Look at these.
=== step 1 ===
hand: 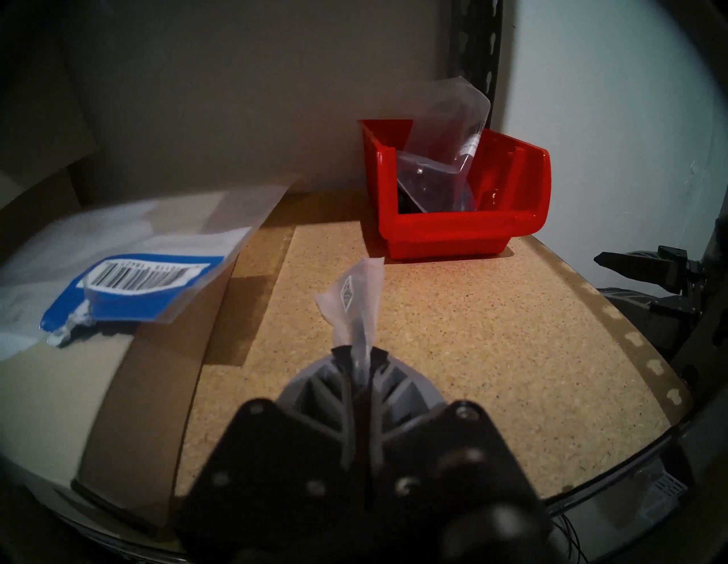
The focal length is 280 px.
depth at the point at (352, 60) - 0.253 meters.
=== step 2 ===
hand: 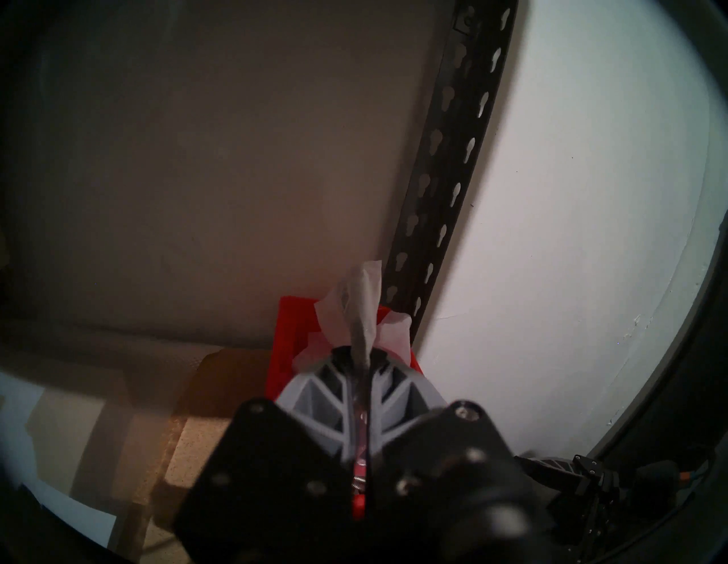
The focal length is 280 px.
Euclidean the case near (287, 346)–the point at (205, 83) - 0.212 meters.
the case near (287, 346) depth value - 0.190 meters.
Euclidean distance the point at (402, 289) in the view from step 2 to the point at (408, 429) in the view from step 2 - 0.221 meters.
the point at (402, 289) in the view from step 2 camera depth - 0.289 meters.
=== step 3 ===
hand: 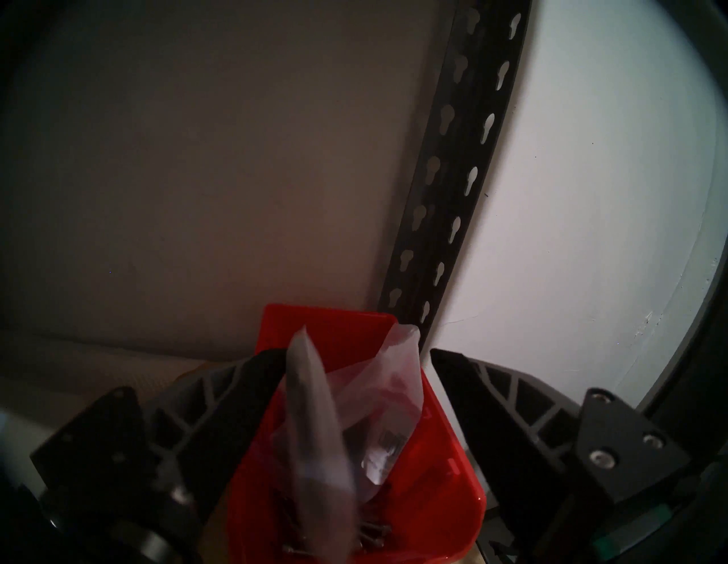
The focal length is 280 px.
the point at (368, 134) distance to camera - 0.201 meters.
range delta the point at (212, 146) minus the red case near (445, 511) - 0.063 meters.
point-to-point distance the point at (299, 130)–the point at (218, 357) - 0.215 meters.
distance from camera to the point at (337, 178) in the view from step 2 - 0.244 meters.
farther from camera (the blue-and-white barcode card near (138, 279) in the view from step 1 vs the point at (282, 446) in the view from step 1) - The blue-and-white barcode card near (138, 279) in the view from step 1.
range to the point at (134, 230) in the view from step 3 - 0.190 meters.
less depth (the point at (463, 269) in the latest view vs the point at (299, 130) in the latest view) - The point at (299, 130) in the latest view.
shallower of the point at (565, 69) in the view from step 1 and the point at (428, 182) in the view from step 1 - The point at (428, 182) in the view from step 1.
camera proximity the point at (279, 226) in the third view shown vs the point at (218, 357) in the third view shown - The point at (279, 226) in the third view shown.
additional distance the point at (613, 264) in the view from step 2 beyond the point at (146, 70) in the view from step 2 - 0.215 meters.
